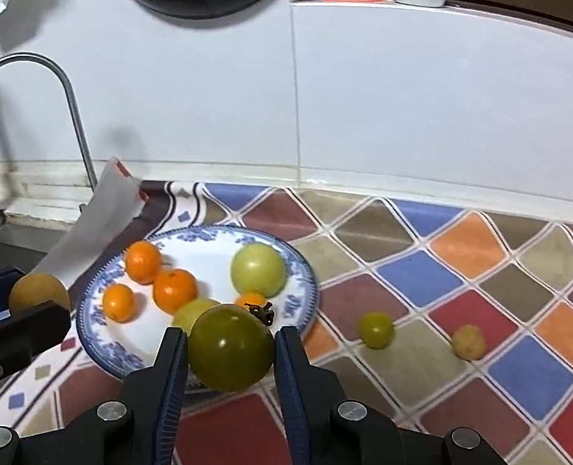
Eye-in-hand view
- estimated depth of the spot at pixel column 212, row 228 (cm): 42.3
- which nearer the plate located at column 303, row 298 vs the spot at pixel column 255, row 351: spot at pixel column 255, row 351
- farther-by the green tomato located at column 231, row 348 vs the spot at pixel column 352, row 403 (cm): 2.7
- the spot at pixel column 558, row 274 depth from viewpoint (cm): 35.3
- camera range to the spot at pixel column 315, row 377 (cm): 9.4
